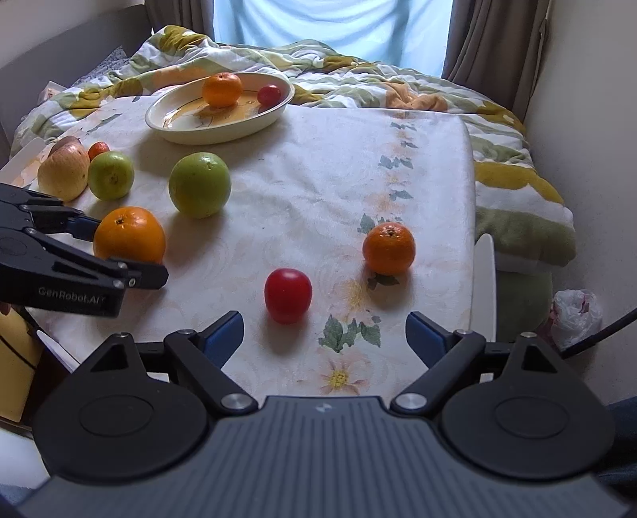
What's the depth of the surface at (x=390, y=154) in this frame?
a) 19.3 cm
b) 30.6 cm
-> b)
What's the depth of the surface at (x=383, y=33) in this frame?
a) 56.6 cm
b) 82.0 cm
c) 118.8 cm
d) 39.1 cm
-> c)
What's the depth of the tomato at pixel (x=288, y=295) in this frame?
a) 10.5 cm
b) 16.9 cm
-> b)
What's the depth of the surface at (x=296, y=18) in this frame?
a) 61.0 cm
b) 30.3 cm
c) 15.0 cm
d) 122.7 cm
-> d)
